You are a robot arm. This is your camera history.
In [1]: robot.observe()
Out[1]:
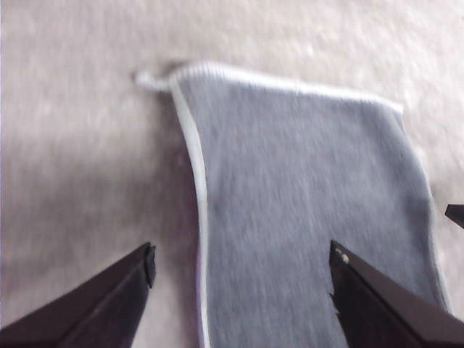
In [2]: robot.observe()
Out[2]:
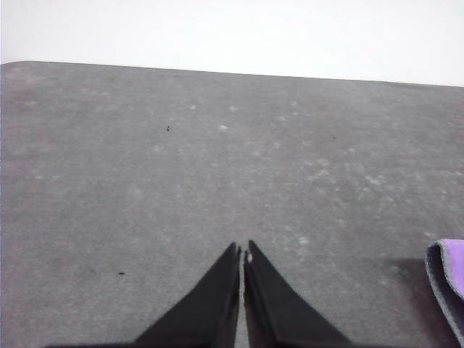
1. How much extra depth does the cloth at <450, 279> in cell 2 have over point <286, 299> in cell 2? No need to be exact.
The cloth at <450, 279> in cell 2 is farther by 0.14 m.
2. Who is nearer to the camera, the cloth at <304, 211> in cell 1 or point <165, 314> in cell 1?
Closer: point <165, 314> in cell 1
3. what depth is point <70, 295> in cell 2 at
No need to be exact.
It's 0.23 m away.
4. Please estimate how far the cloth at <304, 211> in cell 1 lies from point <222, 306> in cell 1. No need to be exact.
0.08 m or so.
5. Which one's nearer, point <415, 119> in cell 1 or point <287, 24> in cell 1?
Point <287, 24> in cell 1.
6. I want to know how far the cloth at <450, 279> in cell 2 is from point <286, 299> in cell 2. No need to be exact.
Best guess: 0.20 m.
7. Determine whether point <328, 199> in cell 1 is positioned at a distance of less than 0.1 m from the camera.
no
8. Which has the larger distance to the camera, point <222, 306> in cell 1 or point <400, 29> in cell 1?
It's point <400, 29> in cell 1.
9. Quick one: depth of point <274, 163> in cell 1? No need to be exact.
It's 0.20 m away.
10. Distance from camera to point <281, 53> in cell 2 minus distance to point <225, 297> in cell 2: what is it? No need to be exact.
0.60 m more distance.
